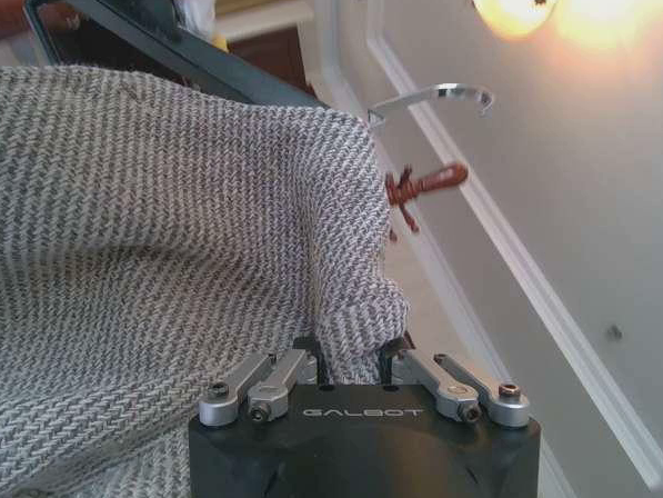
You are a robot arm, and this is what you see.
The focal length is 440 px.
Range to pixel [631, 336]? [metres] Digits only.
2.231

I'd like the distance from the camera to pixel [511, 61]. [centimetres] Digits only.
242.4

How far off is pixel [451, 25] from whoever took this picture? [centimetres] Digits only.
287.4

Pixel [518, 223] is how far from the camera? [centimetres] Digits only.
289.0

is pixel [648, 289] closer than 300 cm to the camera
Yes

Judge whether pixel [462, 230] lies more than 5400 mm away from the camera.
No

